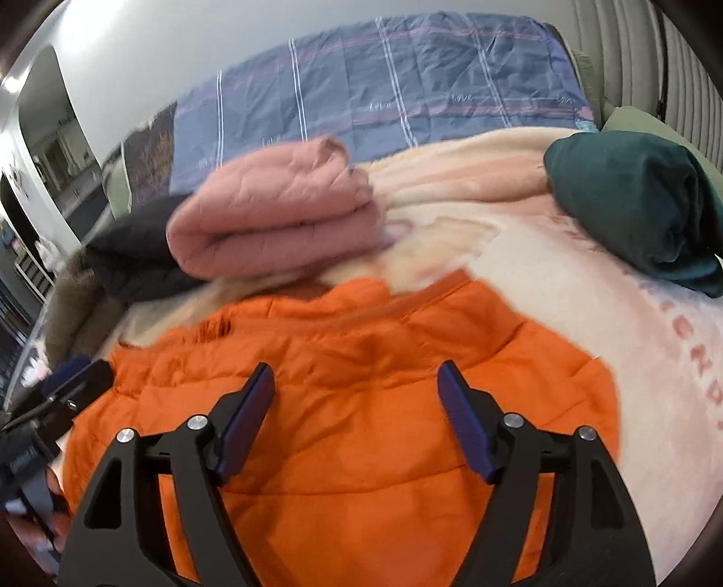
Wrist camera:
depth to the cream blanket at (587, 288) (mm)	173
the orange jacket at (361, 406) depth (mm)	120
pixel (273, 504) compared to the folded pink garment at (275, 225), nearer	pixel (273, 504)
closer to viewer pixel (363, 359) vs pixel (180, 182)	pixel (363, 359)
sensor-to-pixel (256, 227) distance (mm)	241
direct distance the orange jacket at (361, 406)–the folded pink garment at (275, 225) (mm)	185
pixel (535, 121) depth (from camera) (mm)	583
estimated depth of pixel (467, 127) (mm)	635
